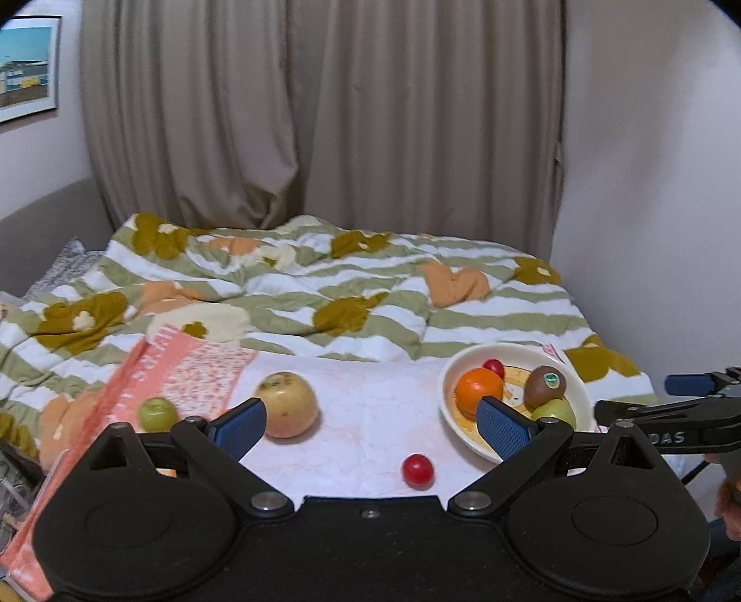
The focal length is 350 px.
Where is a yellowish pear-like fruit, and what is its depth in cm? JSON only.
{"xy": [289, 400], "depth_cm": 34.1}
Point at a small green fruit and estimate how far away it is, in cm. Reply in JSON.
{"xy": [155, 415], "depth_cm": 32.0}
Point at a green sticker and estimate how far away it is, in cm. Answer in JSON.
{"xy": [551, 379], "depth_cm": 37.3}
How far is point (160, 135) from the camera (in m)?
1.149
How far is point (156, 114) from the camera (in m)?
1.086
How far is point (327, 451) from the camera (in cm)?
35.0
